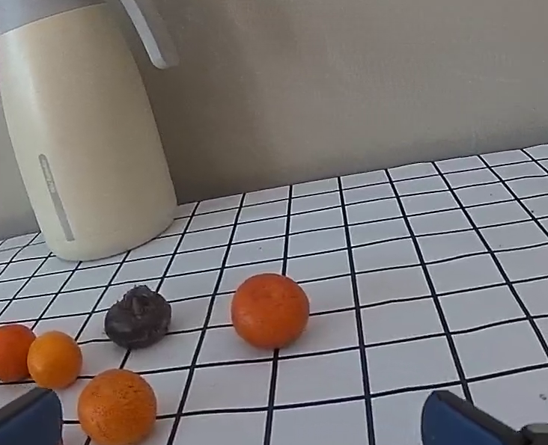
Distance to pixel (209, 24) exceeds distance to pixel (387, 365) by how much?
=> 25.9 cm, approximately.
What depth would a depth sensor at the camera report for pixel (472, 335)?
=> The camera is 28.3 cm from pixel (472, 335).
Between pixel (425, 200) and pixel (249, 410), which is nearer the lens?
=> Pretty sure it's pixel (249, 410).
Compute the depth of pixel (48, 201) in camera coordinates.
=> 46.2 cm from the camera.
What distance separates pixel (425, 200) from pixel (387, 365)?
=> Just about 21.6 cm.
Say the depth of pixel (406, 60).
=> I'd say 53.3 cm.
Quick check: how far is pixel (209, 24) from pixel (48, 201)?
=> It's about 23.5 cm.
